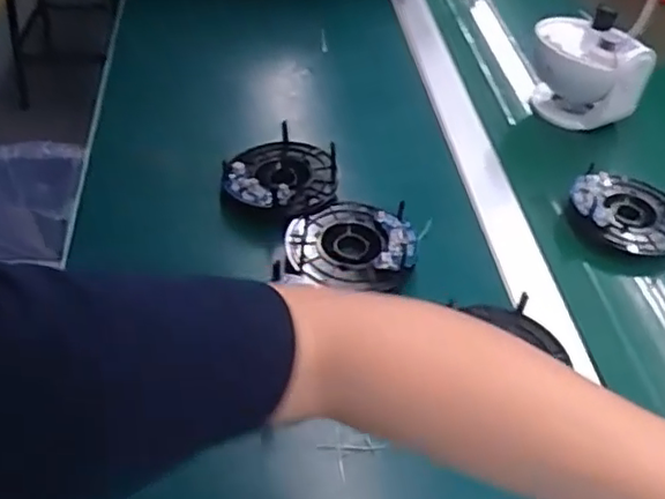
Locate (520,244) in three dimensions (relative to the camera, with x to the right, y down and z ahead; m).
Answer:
(0.342, -0.009, 1.255)

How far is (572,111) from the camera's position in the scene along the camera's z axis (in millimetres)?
722

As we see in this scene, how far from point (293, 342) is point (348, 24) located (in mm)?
730

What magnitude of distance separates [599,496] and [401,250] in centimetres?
29.7

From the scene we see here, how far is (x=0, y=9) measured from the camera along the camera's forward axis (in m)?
1.741

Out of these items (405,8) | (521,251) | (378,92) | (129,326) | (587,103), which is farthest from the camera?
(521,251)

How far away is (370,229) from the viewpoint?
1.852ft

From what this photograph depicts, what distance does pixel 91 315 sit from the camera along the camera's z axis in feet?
0.801

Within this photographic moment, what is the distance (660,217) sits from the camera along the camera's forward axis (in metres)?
0.617

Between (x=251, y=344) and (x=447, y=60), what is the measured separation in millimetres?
836

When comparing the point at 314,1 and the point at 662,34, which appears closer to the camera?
the point at 314,1

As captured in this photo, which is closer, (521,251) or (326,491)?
(326,491)

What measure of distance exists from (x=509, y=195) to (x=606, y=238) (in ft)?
2.021

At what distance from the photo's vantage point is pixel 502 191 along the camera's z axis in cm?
120.4

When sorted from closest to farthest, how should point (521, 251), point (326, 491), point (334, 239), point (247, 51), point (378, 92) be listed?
1. point (326, 491)
2. point (334, 239)
3. point (378, 92)
4. point (247, 51)
5. point (521, 251)

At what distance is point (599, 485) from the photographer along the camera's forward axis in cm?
25.9

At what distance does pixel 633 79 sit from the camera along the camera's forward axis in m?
0.666

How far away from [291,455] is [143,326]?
21.1 centimetres

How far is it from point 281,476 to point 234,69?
79.1cm

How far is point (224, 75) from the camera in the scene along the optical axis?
110.8 centimetres

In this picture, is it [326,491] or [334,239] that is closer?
[326,491]

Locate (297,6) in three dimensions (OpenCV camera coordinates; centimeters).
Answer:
(-4.8, -33.3, 94.4)

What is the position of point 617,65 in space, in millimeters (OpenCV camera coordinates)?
(270, -175, 654)
